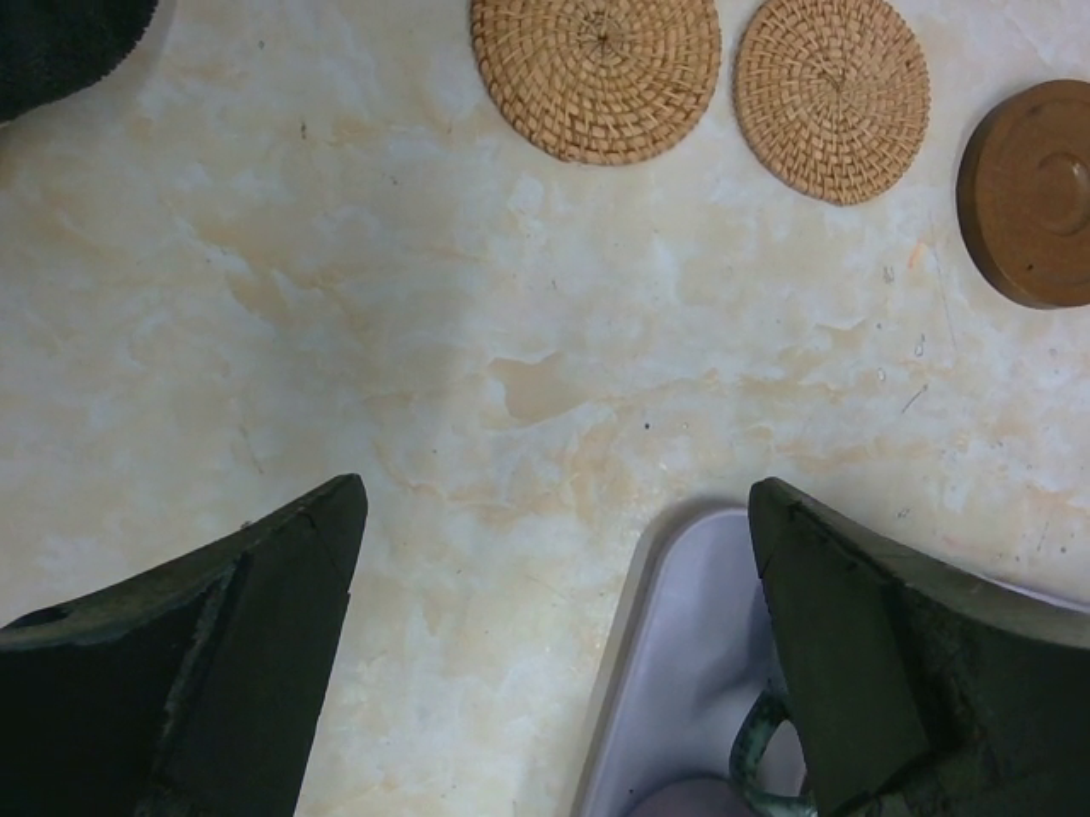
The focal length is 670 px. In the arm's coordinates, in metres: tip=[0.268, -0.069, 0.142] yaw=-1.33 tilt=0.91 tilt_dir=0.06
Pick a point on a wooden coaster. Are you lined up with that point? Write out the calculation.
Wooden coaster: pixel (603, 80)
Going straight down, the gripper lands at: (495, 461)
Gap right in the picture ≈ 0.045 m
Gap up in the picture ≈ 0.157 m
Picture right, in the arm's axes = (cos(yaw), sin(yaw)) = (cos(-1.33), sin(-1.33)) = (0.238, -0.971)
Picture up, in the arm's axes = (-sin(yaw), cos(yaw)) = (0.971, 0.238)
Move = gap right · picture right + gap up · picture up = 0.045 · (0.238, -0.971) + 0.157 · (0.971, 0.238) = (0.163, -0.006) m
Target = tip + move = (0.268, -0.069) + (0.163, -0.006) = (0.431, -0.075) m
Distance to move = √(0.163² + (-0.006)²) = 0.163 m
Lined up (within 0.02 m)? 0.163 ≥ 0.02, so no
